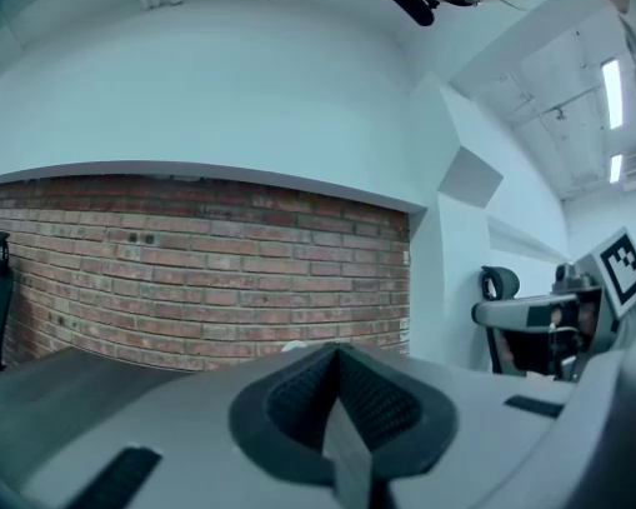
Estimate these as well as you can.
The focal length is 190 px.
Which has more distance from the camera: point (514,245) or point (276,289)?
=> point (514,245)
Which has more distance from the camera: point (350,183) or point (319,198)?
=> point (319,198)
Tell me the distance between the camera and point (299,169).
=> 23.1 in
Please report the distance between the lens and point (467,283).
=> 26.1 in
Could you estimate how far point (432,349) is from the camera?
=> 25.3 in
